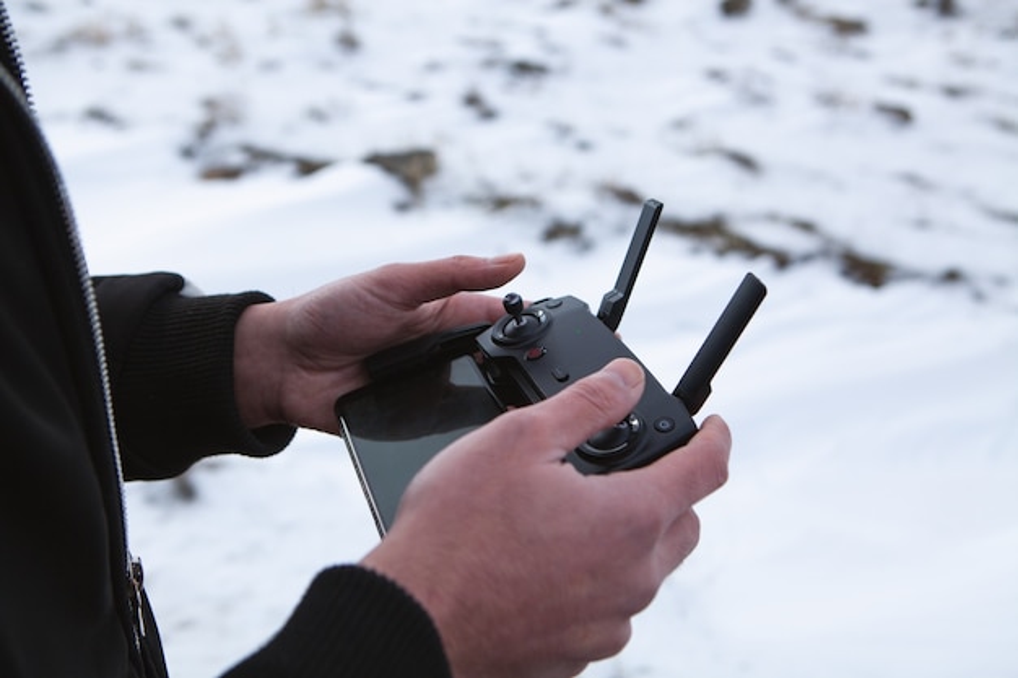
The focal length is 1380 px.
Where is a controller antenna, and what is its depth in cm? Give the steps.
Position in the image: (719, 343)
Opposite edges: (683, 404), (758, 278)
Size in the image = sqrt((758 - 683)**2 + (404 - 278)**2) = 147 px
Physical size ~ 7.0 cm
Distance from the camera = focal length * physical size / size in the image = 1380 * 7.0 / 147 = 65.7 cm
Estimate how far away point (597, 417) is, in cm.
59.4
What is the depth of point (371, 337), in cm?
76.0
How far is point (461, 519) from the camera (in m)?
0.563
